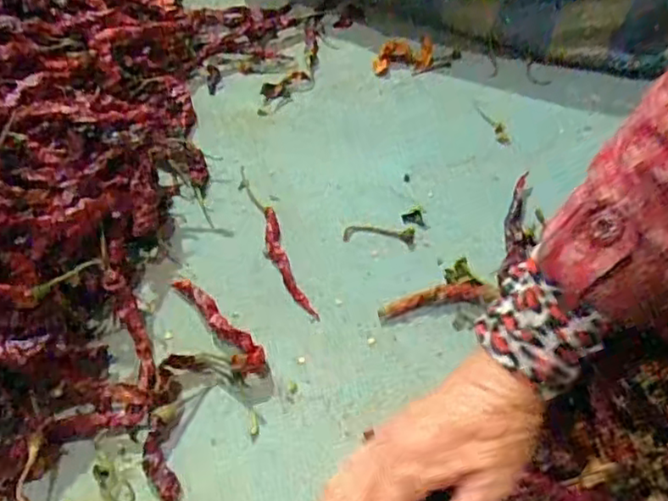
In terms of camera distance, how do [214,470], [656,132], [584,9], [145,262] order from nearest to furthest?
[656,132]
[214,470]
[145,262]
[584,9]

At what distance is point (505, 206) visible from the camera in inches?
18.61

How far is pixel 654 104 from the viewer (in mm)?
298

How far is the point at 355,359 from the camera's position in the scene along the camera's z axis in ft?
1.342

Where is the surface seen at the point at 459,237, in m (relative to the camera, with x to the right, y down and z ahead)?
(0.087, -0.009, 0.460)

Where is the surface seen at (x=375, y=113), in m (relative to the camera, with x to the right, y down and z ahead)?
(0.034, -0.114, 0.550)

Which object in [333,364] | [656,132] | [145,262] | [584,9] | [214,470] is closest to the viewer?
[656,132]

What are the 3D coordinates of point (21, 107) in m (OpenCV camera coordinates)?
(-0.201, -0.092, 0.429)

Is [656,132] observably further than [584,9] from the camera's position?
No

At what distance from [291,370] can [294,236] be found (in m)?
0.100

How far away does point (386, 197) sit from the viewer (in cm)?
48.1

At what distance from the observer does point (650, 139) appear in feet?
0.960

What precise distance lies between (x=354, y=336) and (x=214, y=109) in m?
0.253

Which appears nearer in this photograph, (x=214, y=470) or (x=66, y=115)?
(x=214, y=470)

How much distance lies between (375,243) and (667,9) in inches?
11.27

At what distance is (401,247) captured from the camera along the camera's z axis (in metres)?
0.457

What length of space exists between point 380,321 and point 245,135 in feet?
0.686

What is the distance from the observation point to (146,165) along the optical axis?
1.521 feet

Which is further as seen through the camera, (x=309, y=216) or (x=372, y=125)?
(x=372, y=125)

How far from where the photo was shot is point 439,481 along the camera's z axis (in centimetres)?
29.2

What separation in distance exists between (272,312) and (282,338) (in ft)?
0.074

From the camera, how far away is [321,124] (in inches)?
21.37

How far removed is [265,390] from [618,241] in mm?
215
